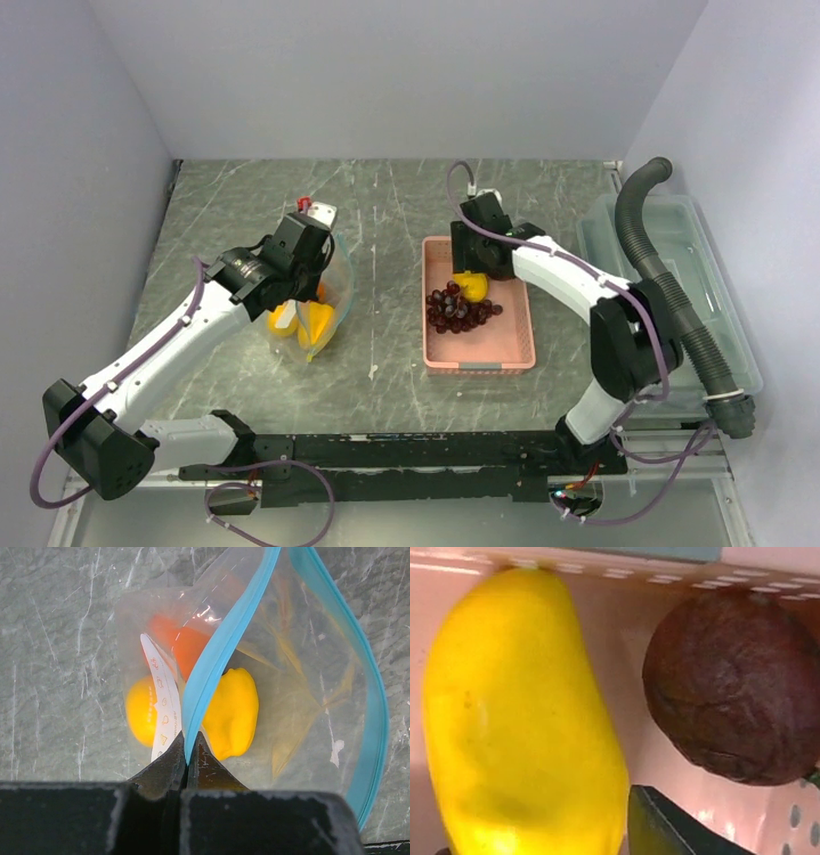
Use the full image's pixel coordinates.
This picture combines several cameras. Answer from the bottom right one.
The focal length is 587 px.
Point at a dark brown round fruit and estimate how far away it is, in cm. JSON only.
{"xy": [739, 685], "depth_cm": 16.5}
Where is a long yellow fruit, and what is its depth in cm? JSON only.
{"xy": [523, 740], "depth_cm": 15.6}
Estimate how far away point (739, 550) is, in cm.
13.1
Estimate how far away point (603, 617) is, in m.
0.215
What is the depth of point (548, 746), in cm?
15.7
